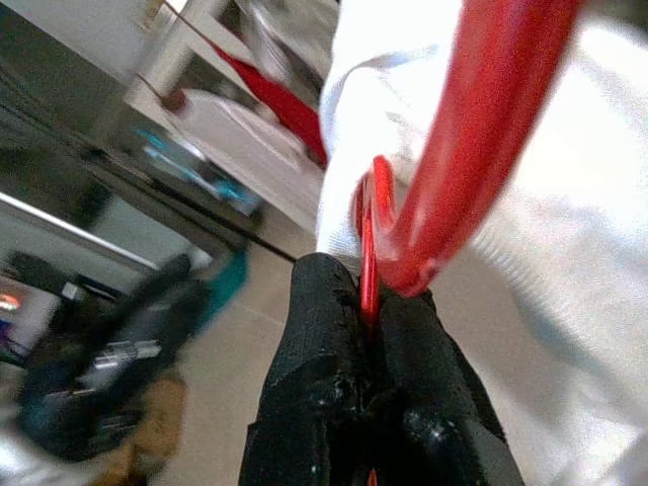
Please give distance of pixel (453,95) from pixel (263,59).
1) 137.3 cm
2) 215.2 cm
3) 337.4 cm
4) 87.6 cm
4)
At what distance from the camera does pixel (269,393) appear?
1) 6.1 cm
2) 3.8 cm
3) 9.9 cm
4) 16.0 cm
1)
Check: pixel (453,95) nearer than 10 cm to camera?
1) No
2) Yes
2)
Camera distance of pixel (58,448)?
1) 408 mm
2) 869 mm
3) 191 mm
3)
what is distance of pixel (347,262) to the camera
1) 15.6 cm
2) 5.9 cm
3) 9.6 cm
3)
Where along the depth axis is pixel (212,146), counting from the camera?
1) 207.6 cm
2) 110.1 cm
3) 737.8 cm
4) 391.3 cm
2)
